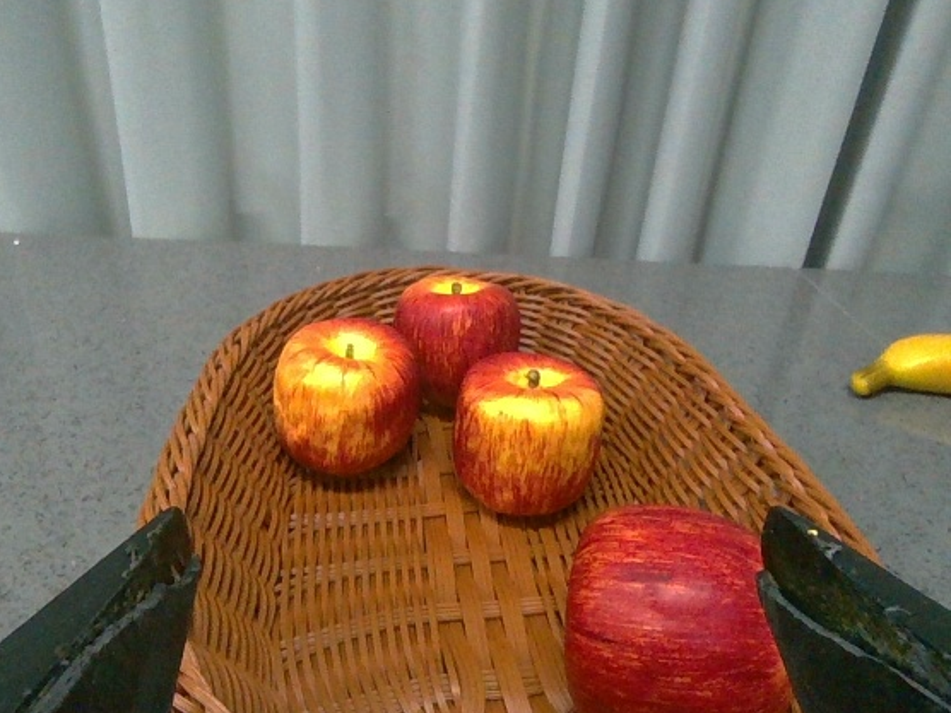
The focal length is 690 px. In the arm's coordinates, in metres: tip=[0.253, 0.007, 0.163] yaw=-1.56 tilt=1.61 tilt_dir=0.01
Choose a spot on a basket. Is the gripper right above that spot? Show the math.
Basket: pixel (372, 604)
Spot straight below the gripper: below the picture
Gap right in the picture: about -0.016 m
Gap up in the picture: about 0.112 m
Picture right, in the arm's axes = (cos(yaw), sin(yaw)) = (cos(-1.56), sin(-1.56)) = (0.011, -1.000)
Picture up, in the arm's axes = (-sin(yaw), cos(yaw)) = (1.000, 0.011)
Move = gap right * picture right + gap up * picture up = -0.016 * (0.011, -1.000) + 0.112 * (1.000, 0.011) = (0.112, 0.017) m
Goal = tip + move = (0.253, 0.007) + (0.112, 0.017) = (0.365, 0.024) m
Distance to move = sqrt(0.112^2 + 0.017^2) = 0.113 m
Lined up (within 0.02 m)? 0.113 >= 0.02, so no
